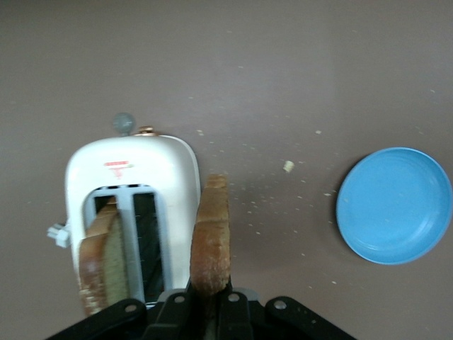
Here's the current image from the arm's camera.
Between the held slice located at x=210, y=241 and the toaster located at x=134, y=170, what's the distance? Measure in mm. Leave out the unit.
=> 193
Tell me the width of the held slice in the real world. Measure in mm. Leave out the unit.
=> 17
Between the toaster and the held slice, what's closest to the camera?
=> held slice
